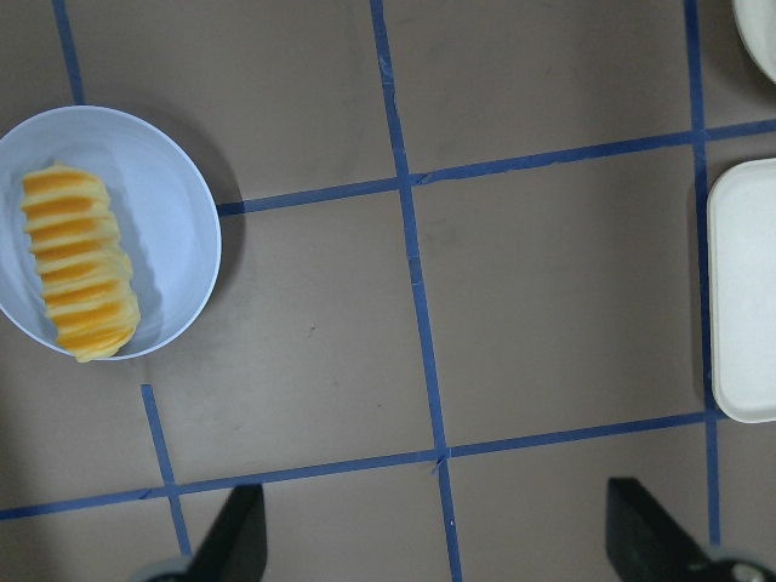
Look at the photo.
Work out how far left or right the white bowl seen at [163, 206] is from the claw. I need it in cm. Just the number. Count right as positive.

-20.0

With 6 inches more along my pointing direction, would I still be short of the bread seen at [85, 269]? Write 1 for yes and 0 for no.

1

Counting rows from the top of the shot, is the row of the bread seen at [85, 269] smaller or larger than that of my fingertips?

smaller

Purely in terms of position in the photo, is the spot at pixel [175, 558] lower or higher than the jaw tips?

lower

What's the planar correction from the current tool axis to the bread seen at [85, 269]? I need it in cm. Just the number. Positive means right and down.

-24.4, -4.4

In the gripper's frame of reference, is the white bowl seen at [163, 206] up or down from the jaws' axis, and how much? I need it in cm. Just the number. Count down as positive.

-9.3

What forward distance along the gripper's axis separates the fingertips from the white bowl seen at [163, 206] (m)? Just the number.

0.314

